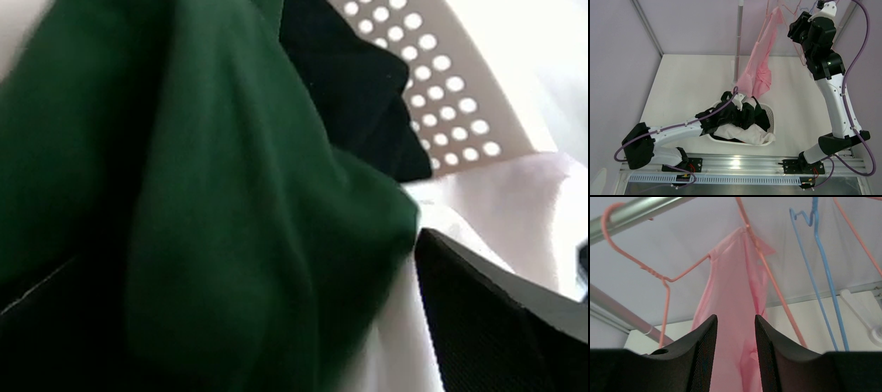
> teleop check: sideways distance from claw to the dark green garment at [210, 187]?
left by 0.4 in
